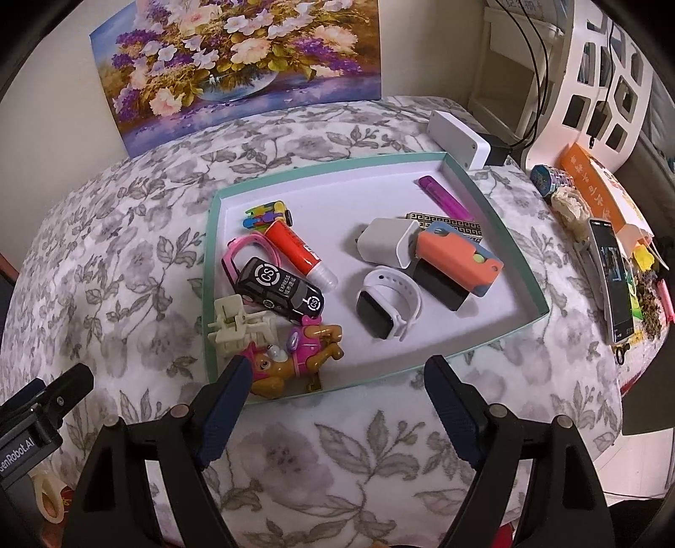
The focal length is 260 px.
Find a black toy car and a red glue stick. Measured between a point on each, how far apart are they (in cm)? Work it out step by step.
Black toy car: pixel (281, 291), depth ≈ 18.9 cm
Red glue stick: pixel (295, 249), depth ≈ 20.9 cm
Offset in the image plane ≈ 3.5 cm
Depth offset = 20.9 - 18.9 = 2.0 cm
Straight-line distance = sqrt(offset in the image plane^2 + depth offset^2) = sqrt(3.5^2 + 2.0^2) = 4.0 cm
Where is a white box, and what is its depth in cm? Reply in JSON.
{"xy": [458, 137], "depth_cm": 28.8}
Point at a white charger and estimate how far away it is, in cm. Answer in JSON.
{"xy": [386, 243], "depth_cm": 20.2}
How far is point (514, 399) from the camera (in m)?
0.17
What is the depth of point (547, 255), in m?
0.24
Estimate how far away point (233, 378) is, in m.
0.09
